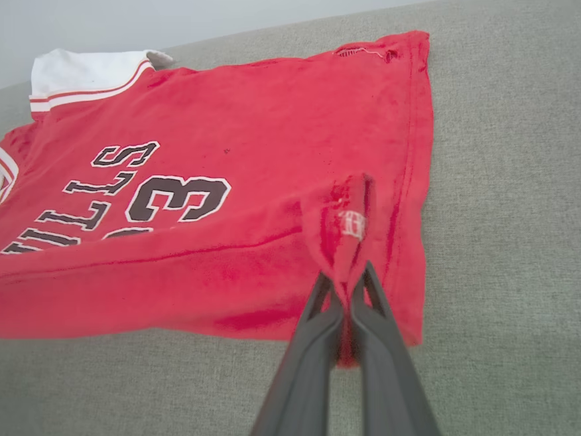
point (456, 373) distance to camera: 16 cm.
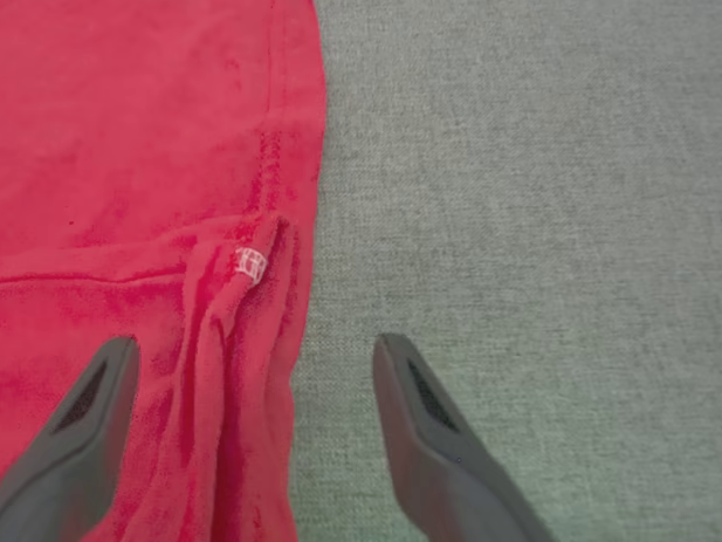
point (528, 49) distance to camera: 20 cm.
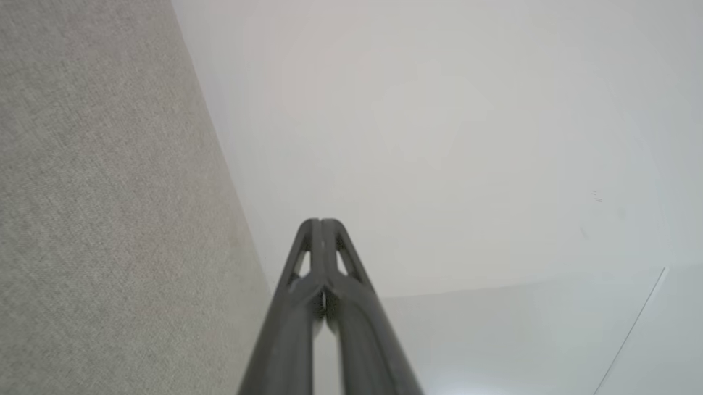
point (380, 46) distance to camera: 51 cm.
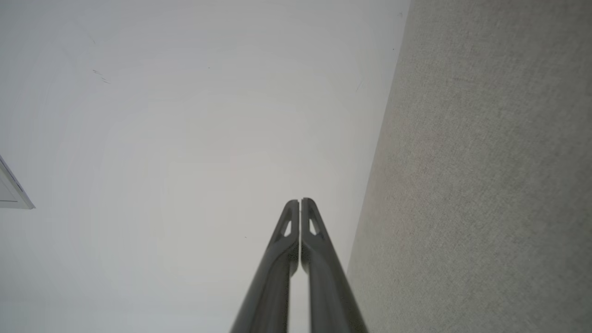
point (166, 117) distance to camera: 51 cm.
